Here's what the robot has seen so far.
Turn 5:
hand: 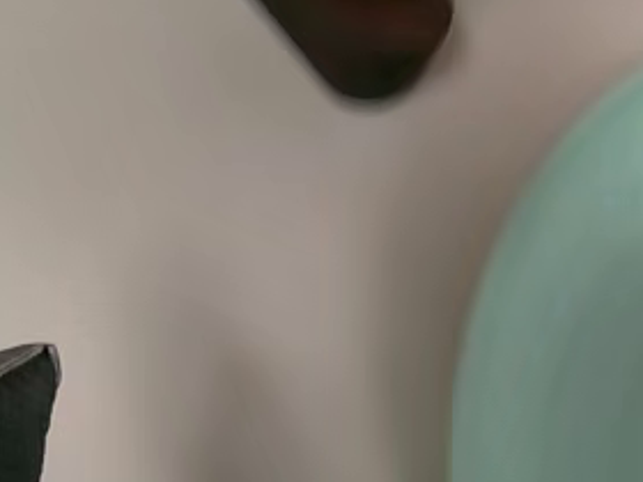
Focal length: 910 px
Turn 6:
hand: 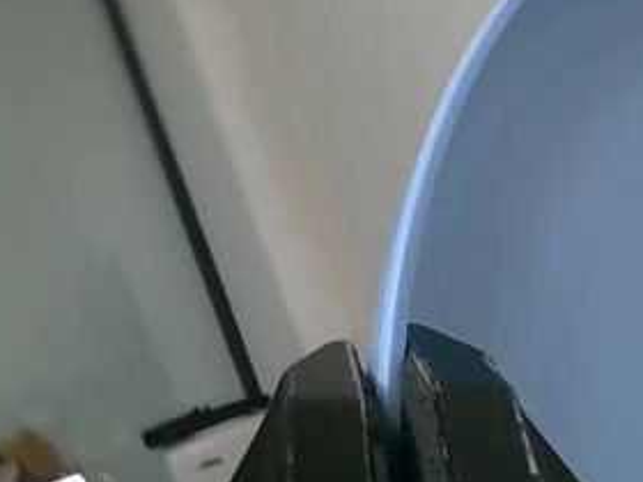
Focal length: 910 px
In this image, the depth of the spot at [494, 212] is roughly 11.9 cm.
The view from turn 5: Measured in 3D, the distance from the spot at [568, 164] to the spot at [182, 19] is 8.2 cm.
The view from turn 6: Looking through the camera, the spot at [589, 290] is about 12.8 cm away.
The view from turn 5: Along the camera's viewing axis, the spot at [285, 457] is 15.2 cm out.
